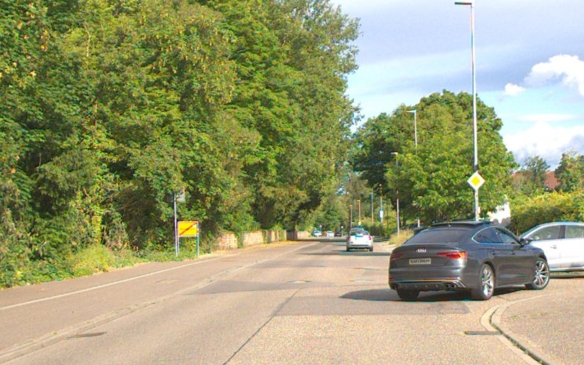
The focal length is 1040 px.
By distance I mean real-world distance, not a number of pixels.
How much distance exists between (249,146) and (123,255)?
21821 mm

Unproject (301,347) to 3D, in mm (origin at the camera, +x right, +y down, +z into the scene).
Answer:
(120, 1952, 12841)

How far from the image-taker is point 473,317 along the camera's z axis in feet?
54.3

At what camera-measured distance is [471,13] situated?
33.1 metres

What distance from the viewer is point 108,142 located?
48.5 metres

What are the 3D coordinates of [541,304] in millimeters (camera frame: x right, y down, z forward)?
(4247, 1973, 17476)

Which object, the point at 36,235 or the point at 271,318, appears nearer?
the point at 271,318

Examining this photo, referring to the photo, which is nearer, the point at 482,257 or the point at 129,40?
the point at 482,257

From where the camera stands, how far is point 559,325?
14.7 m

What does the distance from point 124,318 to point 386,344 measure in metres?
8.26

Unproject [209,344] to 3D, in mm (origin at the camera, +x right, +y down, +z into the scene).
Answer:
(-1090, 2051, 13851)

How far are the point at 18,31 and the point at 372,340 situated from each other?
15.6 m

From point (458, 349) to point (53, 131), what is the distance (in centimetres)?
2249

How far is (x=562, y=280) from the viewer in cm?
2356

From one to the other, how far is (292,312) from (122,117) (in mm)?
30892

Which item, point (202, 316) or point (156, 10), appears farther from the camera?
point (156, 10)

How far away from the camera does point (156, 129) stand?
157ft

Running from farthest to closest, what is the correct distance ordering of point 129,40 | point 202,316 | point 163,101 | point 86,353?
1. point 163,101
2. point 129,40
3. point 202,316
4. point 86,353

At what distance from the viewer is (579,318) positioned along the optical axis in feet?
50.4

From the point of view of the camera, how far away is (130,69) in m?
51.8

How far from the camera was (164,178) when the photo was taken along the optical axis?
4602cm

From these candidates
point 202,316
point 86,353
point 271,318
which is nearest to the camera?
point 86,353

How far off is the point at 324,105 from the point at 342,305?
61221 mm
